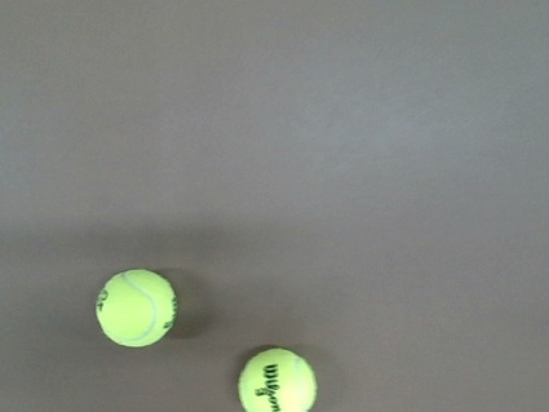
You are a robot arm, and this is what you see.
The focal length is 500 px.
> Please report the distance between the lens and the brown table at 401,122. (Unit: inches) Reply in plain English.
The brown table at 401,122 has a depth from the camera of 17.1 in.
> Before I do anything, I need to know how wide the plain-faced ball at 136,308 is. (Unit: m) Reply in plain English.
Edge to edge, the plain-faced ball at 136,308 spans 0.066 m.
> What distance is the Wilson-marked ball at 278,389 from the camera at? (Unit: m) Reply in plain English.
From the lens, the Wilson-marked ball at 278,389 is about 0.425 m away.
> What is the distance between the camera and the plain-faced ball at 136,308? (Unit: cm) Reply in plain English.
Measured from the camera, the plain-faced ball at 136,308 is 41.5 cm away.
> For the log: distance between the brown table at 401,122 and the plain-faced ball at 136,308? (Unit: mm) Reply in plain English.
From the brown table at 401,122 to the plain-faced ball at 136,308 it is 277 mm.
